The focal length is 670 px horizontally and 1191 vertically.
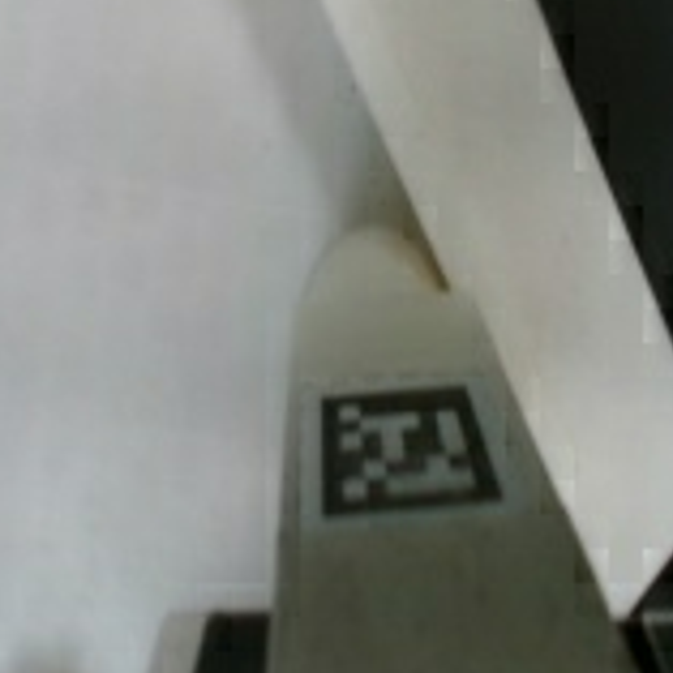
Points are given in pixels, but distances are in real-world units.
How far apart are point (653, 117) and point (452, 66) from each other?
0.184 feet

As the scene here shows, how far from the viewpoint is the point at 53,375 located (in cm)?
14.4

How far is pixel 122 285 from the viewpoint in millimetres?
141

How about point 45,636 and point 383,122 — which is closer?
point 383,122

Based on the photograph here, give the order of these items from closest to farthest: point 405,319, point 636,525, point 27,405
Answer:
point 405,319
point 636,525
point 27,405

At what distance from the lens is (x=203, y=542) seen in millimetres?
151

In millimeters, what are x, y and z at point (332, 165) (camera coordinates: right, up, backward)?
(-1, 20, -137)

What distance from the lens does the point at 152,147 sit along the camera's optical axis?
136 millimetres

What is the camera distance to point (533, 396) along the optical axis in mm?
117

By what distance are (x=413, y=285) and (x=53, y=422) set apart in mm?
82

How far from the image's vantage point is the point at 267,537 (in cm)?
15.1

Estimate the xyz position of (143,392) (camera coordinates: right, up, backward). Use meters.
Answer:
(-0.040, -0.007, -0.145)

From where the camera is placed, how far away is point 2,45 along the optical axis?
13.3cm

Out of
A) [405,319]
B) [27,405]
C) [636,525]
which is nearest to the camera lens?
[405,319]

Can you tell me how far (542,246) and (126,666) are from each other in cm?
10.5

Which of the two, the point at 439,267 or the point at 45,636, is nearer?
the point at 439,267

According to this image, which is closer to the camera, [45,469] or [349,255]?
[349,255]

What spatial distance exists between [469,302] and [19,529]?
0.332 feet

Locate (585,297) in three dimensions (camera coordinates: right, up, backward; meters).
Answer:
(0.043, 0.004, -0.114)

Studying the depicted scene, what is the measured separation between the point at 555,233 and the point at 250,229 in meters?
0.061

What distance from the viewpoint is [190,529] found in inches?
5.93

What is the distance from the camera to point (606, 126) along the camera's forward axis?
0.138 meters

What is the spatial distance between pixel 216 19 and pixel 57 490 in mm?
66
